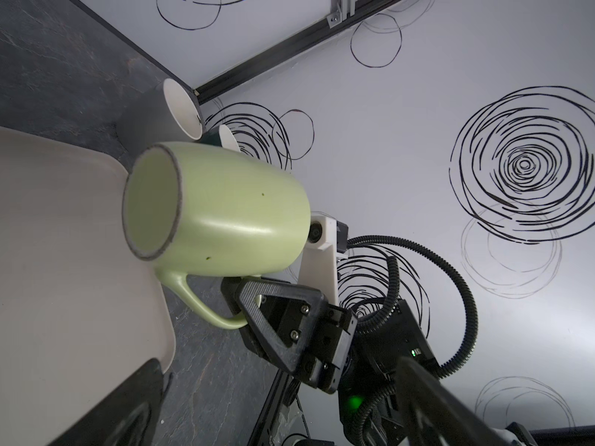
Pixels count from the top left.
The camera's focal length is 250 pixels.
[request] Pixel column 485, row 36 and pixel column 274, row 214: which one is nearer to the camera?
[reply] pixel column 274, row 214
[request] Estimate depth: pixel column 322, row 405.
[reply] 27.1 inches
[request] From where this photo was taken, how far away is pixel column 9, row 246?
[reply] 7.7 inches
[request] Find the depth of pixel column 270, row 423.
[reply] 20.0 inches
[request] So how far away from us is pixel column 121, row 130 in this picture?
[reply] 13.6 inches
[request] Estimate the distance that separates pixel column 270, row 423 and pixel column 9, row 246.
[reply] 20.4 inches
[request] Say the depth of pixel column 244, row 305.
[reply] 6.9 inches
